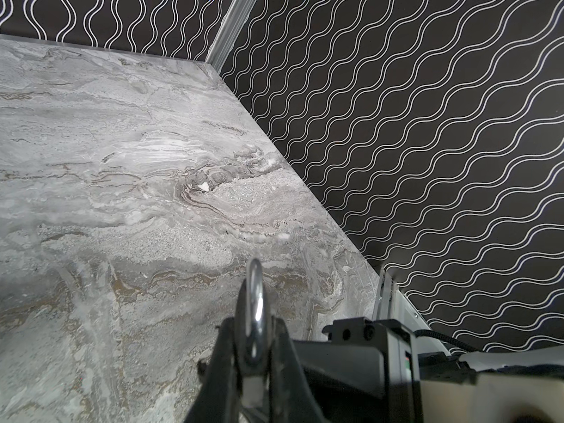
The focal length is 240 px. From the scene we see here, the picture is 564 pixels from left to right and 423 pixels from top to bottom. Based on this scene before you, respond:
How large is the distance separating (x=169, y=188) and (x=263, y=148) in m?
0.30

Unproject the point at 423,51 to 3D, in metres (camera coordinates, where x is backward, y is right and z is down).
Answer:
(-0.476, 0.273, -0.291)

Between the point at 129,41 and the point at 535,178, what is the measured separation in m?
0.83

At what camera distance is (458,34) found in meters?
0.45

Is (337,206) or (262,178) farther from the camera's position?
(337,206)

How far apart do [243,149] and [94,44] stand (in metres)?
0.35

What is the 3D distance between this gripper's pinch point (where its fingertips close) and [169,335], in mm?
214

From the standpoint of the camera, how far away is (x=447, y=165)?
527 mm

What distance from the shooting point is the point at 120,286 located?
24.6cm

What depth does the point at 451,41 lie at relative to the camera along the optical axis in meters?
0.45

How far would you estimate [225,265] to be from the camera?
1.152 feet

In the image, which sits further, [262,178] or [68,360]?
[262,178]

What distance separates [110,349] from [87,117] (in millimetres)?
294

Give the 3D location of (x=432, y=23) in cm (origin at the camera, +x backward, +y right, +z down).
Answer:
(-45.6, 27.8, -32.8)

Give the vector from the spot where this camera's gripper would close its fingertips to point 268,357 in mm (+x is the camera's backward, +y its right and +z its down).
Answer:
(19, 7, -3)

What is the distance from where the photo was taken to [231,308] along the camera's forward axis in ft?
1.06

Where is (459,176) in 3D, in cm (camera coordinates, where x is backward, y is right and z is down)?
(-52.6, 36.0, -6.9)

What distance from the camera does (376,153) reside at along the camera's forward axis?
580 mm

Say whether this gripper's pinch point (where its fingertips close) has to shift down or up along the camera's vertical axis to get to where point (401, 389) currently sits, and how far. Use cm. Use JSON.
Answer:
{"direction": "down", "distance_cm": 3.4}

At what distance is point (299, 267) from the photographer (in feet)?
1.50

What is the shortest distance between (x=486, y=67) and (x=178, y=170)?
1.854ft

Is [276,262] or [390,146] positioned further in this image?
[390,146]

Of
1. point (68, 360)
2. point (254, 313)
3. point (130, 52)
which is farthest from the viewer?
point (130, 52)

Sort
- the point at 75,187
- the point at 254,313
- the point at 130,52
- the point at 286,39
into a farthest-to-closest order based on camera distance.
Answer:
the point at 286,39, the point at 130,52, the point at 75,187, the point at 254,313

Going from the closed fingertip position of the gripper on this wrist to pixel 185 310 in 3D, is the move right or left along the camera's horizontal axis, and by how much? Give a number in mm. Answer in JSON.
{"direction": "left", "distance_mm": 106}

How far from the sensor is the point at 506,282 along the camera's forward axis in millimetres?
559

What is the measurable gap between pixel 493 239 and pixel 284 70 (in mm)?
589
